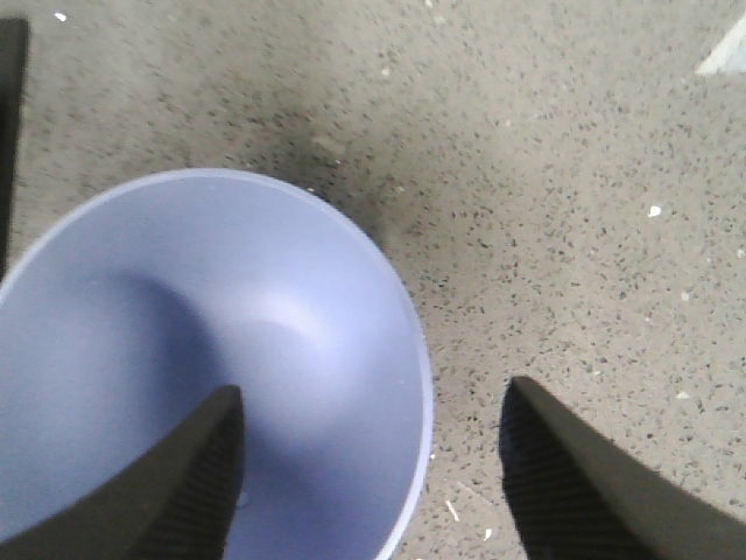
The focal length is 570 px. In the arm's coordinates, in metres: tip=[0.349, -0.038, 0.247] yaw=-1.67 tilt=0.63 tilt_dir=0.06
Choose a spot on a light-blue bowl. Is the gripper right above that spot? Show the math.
Light-blue bowl: pixel (211, 363)
Going straight down, the gripper lands at: (404, 422)
Gap right in the image ≈ -0.085 m
Gap up in the image ≈ 0.027 m
Image right, in the arm's axes = (cos(yaw), sin(yaw)) = (cos(-1.67), sin(-1.67)) = (-0.099, -0.995)
Image up, in the arm's axes = (-sin(yaw), cos(yaw)) = (0.995, -0.099)
Move = gap right * image right + gap up * image up = -0.085 * (-0.099, -0.995) + 0.027 * (0.995, -0.099) = (0.035, 0.082) m
Goal = tip + move = (0.349, -0.038) + (0.035, 0.082) = (0.384, 0.044) m
Length of the move = sqrt(0.035^2 + 0.082^2) = 0.089 m
Lined up (within 0.02 m)? 0.089 >= 0.02, so no
